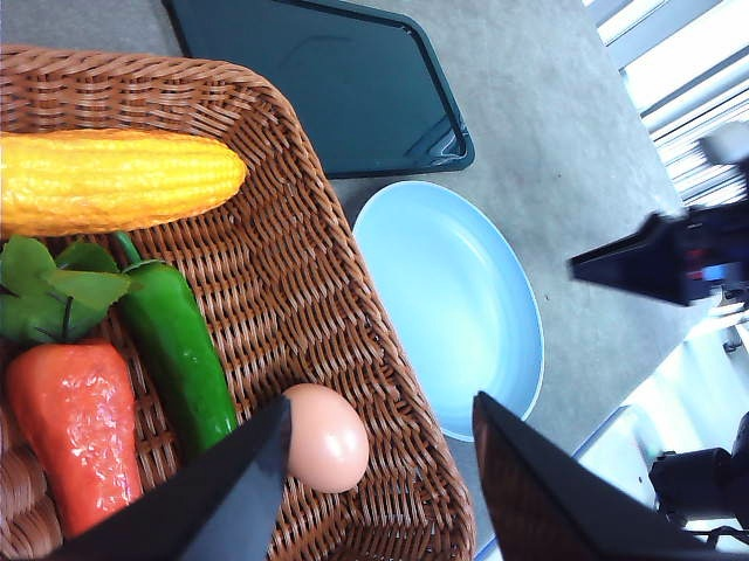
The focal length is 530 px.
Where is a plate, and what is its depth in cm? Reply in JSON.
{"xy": [451, 281], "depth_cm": 44.3}
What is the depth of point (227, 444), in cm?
10.0
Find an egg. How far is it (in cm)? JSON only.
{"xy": [329, 452], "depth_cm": 26.0}
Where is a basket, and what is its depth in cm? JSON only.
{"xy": [272, 263], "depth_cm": 31.5}
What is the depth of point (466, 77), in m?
0.588
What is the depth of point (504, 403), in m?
0.419
